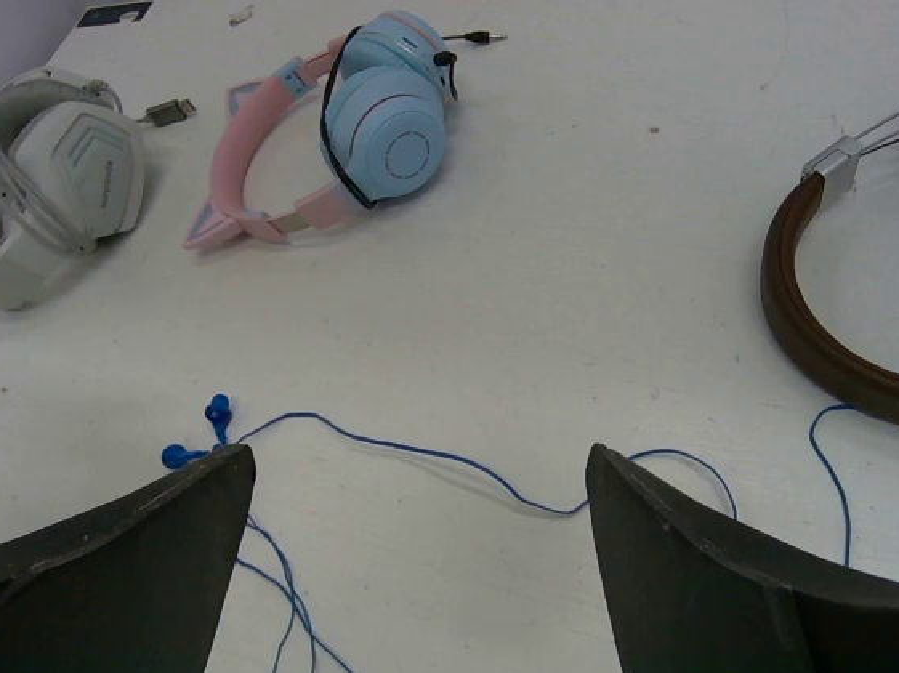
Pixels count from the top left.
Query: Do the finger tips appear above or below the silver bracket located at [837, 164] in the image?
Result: below
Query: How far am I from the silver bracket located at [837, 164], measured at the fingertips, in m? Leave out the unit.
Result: 0.309
